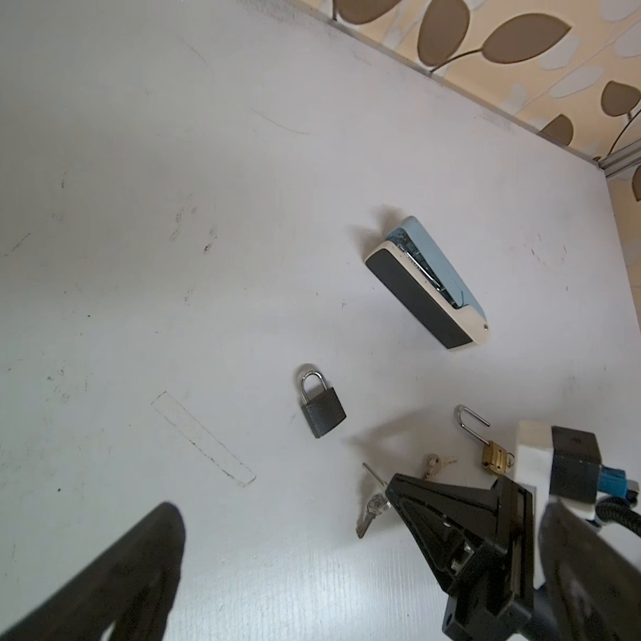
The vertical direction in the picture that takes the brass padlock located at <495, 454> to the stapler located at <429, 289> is up.
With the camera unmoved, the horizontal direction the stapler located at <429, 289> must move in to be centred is left.
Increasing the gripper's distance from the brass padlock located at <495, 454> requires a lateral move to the left.
